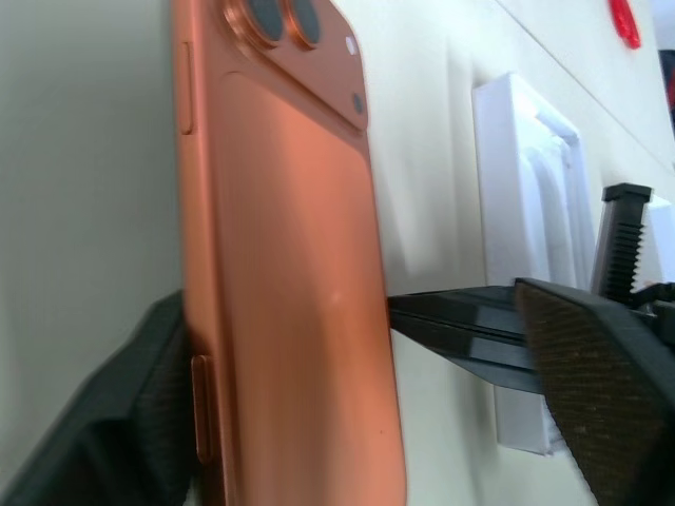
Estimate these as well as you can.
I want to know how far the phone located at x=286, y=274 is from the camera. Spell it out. four inches
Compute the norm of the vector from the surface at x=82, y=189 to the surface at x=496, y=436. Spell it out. seven inches
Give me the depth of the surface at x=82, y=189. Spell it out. four inches
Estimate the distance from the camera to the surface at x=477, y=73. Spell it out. nine inches
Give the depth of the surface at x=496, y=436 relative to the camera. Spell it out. seven inches
